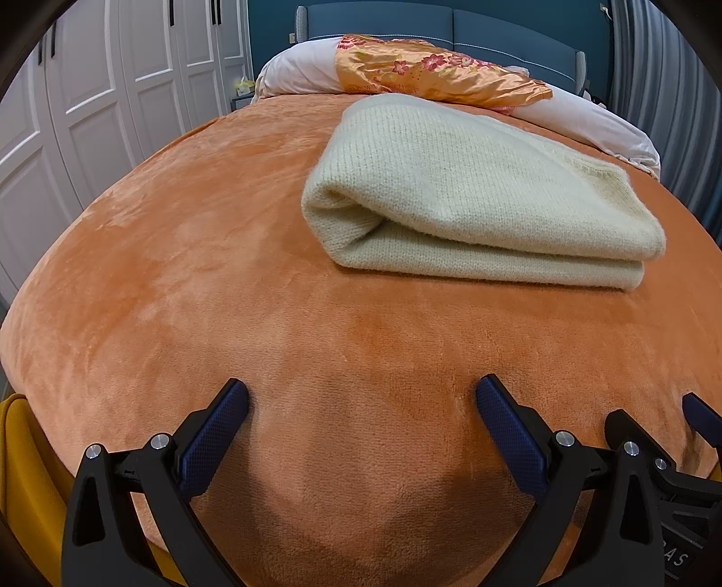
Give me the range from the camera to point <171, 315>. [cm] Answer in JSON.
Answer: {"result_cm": 12.5}
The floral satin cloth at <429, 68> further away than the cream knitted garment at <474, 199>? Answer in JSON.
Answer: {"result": true}
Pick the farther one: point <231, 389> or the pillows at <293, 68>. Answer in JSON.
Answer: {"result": "pillows at <293, 68>"}
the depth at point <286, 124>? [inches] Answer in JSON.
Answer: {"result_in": 16.3}
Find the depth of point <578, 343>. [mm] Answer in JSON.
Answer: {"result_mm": 112}
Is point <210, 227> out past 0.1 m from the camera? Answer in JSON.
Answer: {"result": true}
